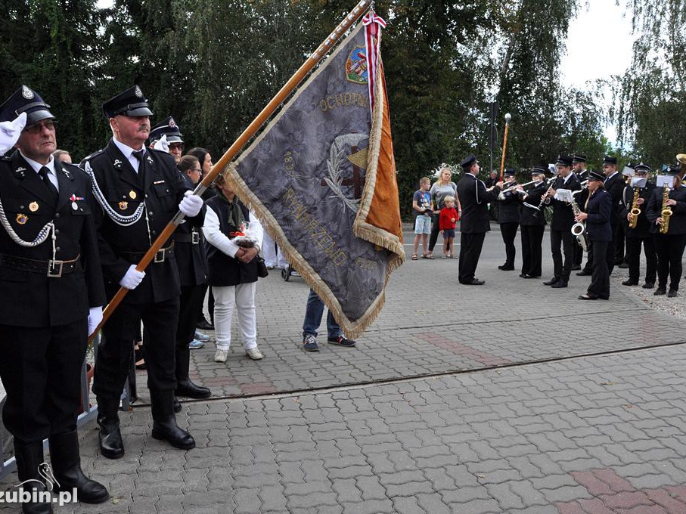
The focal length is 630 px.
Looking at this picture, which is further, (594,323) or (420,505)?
(594,323)

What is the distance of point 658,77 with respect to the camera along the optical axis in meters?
31.0

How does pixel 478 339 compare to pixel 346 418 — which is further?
pixel 478 339

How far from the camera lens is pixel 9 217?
10.5 ft

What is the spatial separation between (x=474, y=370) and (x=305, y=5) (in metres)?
24.7

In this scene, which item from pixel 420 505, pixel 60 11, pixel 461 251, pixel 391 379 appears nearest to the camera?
pixel 420 505

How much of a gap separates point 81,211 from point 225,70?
84.6 feet

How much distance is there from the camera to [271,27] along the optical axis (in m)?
27.6

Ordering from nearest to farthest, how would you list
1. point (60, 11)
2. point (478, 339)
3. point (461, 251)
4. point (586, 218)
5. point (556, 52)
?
point (478, 339)
point (586, 218)
point (461, 251)
point (60, 11)
point (556, 52)

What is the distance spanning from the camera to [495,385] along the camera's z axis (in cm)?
568

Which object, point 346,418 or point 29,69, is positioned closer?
point 346,418

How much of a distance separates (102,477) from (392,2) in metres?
23.5

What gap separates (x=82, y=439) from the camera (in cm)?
440

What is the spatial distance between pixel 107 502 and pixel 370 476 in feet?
5.10

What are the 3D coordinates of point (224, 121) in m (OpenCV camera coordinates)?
(-5.22, -5.96, 27.50)

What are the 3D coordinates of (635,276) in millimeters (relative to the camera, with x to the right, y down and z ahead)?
(5371, 354, 11578)

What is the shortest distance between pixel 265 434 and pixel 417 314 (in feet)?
15.7

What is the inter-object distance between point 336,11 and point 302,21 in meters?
2.29

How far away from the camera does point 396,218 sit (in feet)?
15.6

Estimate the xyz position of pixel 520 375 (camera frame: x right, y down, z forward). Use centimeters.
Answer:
(168, 112, 596)

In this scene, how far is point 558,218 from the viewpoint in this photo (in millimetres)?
11491

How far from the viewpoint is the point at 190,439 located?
4289 mm

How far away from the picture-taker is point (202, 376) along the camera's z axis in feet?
19.4
